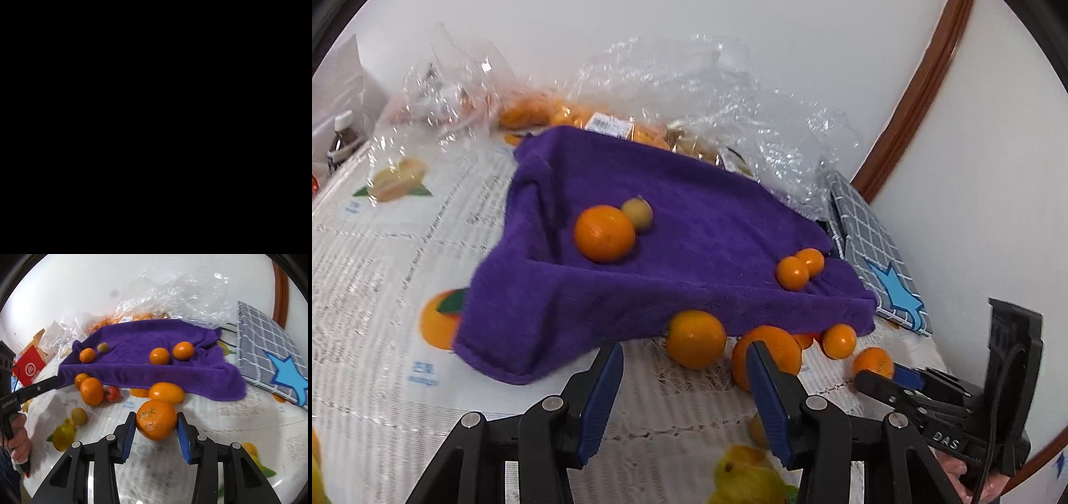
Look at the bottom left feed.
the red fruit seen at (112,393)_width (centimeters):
2.0
